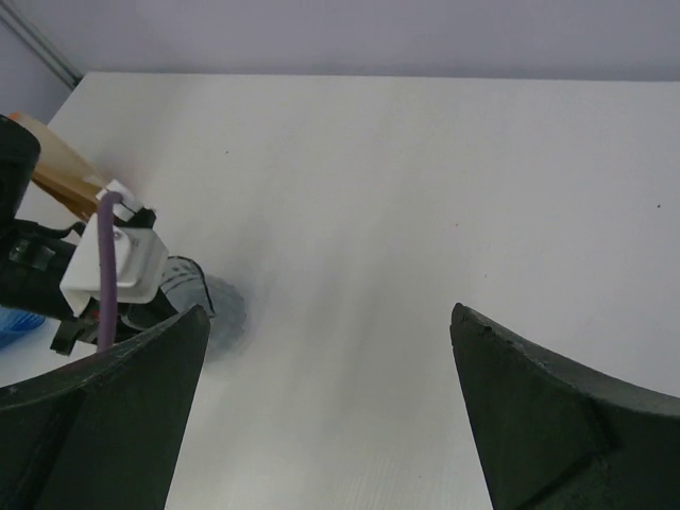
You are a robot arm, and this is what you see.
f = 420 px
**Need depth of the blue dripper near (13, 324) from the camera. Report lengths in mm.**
533 millimeters

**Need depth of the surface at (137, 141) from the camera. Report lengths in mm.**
681 millimeters

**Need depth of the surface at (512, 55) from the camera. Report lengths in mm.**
528 millimeters

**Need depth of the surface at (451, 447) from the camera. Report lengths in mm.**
362 millimeters

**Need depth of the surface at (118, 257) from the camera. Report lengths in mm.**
250 millimeters

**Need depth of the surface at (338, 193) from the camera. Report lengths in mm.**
522 millimeters

